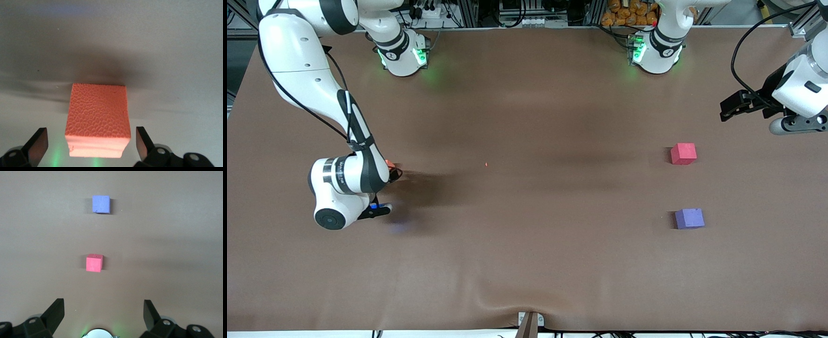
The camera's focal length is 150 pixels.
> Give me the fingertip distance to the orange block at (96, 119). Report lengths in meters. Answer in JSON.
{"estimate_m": 0.029}
